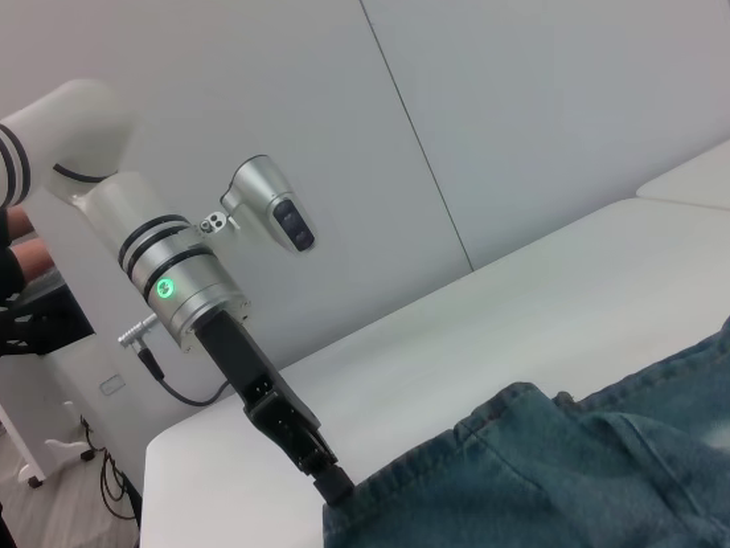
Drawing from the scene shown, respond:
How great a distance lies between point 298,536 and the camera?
1.782 feet

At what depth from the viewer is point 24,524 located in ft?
9.061

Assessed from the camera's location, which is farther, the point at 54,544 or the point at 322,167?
the point at 54,544

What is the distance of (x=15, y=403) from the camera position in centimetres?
298.2

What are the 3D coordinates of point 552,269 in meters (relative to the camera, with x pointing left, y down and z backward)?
(-0.187, -0.005, -0.798)

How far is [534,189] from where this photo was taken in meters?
0.893

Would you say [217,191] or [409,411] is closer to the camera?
[409,411]

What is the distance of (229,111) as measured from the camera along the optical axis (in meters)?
0.800

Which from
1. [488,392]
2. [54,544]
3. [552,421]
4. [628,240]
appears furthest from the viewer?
[54,544]

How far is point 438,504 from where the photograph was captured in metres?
0.489

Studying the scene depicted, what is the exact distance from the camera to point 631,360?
565 mm

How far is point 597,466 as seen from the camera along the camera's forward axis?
0.444 m

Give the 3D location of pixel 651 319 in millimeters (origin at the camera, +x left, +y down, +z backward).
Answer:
(-218, 35, -609)

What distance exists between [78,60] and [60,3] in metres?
0.052

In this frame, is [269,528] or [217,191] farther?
[217,191]

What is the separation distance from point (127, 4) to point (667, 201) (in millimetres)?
571

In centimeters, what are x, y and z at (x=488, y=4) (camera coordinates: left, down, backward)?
(-12.8, -27.9, -82.7)

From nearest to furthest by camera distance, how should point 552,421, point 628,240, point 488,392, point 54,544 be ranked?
point 552,421 → point 488,392 → point 628,240 → point 54,544

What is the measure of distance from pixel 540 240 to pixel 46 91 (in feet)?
1.741

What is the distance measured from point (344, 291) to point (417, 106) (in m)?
0.214

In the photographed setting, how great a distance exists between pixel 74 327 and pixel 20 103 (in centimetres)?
113.7

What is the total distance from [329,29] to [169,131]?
0.618ft

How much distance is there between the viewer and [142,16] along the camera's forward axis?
0.761m
